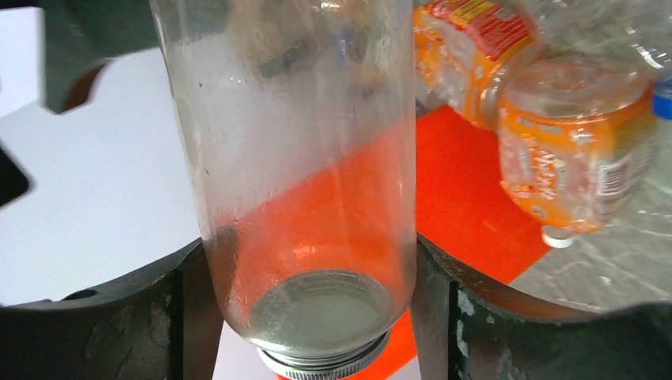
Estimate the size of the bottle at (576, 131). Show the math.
Physical size ≈ 15.5 cm
Endpoints: (573, 56), (582, 233)
Size in the image = √((582 − 573)² + (233 − 56)²) = 177 px
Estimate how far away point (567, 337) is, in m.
0.05
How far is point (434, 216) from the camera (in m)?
0.42
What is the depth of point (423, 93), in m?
0.46
